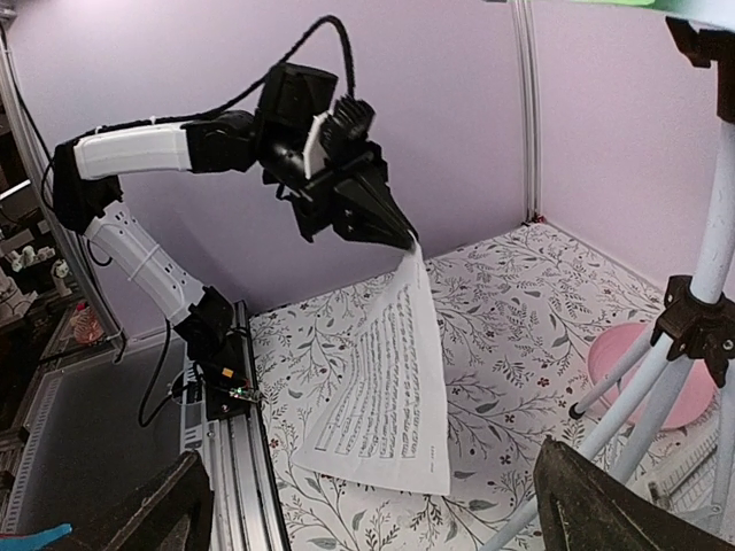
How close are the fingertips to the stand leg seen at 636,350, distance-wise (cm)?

about 25.9 cm

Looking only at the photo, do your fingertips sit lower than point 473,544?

no

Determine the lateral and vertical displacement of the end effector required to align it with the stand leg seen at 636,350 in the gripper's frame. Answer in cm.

20.6 cm right, 7.3 cm down

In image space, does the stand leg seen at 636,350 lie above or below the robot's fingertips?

above

